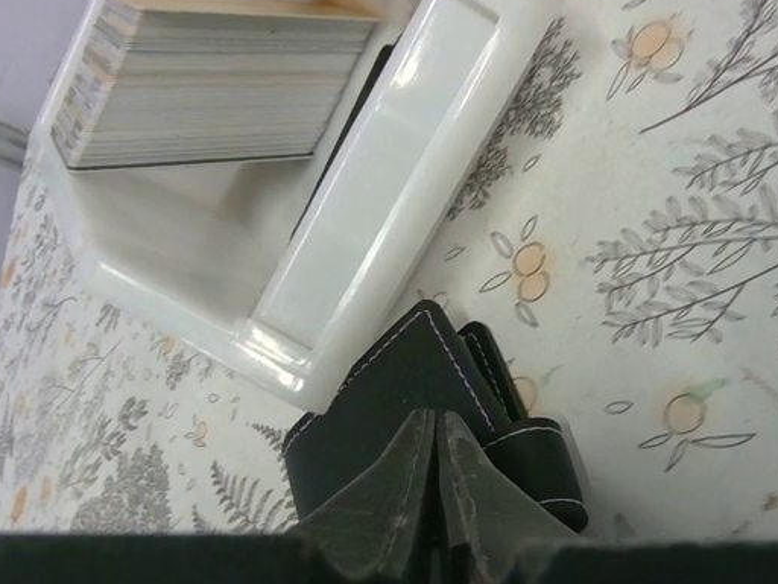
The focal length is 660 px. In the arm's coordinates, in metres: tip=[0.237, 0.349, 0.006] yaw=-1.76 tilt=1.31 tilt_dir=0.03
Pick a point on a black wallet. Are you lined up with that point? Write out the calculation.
Black wallet: at (432, 365)
Going straight down, the gripper lands at: (487, 444)
Offset right in the picture ≈ -0.004 m
Offset up in the picture ≈ 0.017 m
Picture right, in the arm's axes = (cos(yaw), sin(yaw)) = (cos(-1.76), sin(-1.76)) = (-0.188, -0.982)
Picture up, in the arm's axes = (-sin(yaw), cos(yaw)) = (0.982, -0.188)
Move = offset right × picture right + offset up × picture up = -0.004 × (-0.188, -0.982) + 0.017 × (0.982, -0.188) = (0.017, 0.001) m
Target = tip + move = (0.237, 0.349) + (0.017, 0.001) = (0.254, 0.350) m
Length of the move = √(0.017² + 0.001²) = 0.017 m
Lined up (within 0.02 m)? 0.017 < 0.02, so yes
